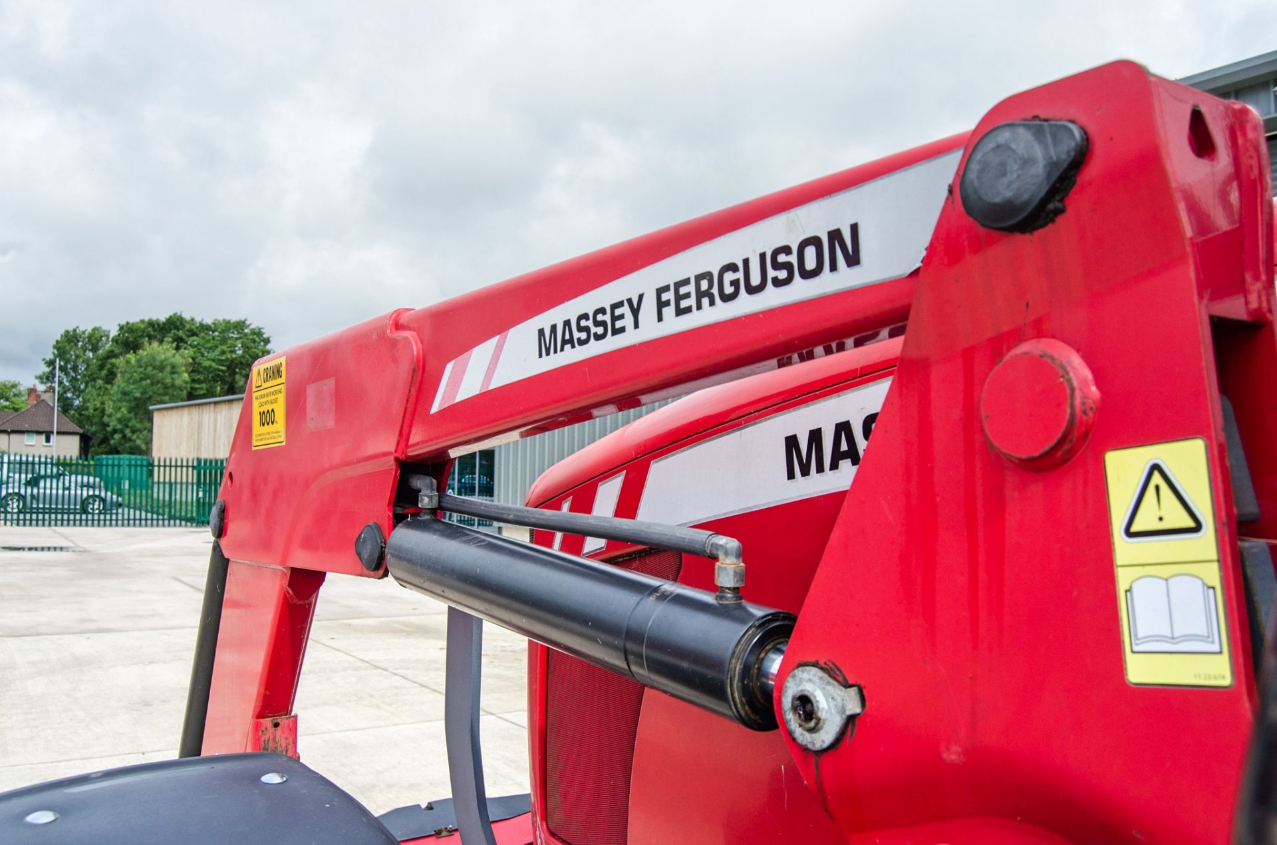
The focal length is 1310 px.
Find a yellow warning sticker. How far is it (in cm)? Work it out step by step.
Position in the image: (1168, 566)
Endpoints: (1153, 446), (1181, 685)
Span in pixels = √((1181 - 1153)² + (685 - 446)²) = 241 px
Real span ≈ 20.6 cm
Depth = focal length · real span / span in pixels = 1310 · 20.6 / 241 = 112.0 cm
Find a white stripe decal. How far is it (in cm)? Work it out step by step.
Position in the image: (723, 285)
Endpoints: (439, 388), (953, 174)
Span in pixels = √((953 - 439)² + (388 - 174)²) = 557 px
Real span ≈ 64.7 cm
Depth = focal length · real span / span in pixels = 1310 · 64.7 / 557 = 152.2 cm
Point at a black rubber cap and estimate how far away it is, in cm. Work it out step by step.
Position in the image: (1021, 174)
Endpoints: (968, 213), (1081, 127)
Span in pixels = √((1081 - 968)² + (213 - 127)²) = 142 px
Real span ≈ 13.2 cm
Depth = focal length · real span / span in pixels = 1310 · 13.2 / 142 = 121.8 cm
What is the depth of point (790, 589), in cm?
179.0
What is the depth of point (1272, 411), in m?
1.211
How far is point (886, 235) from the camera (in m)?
1.401
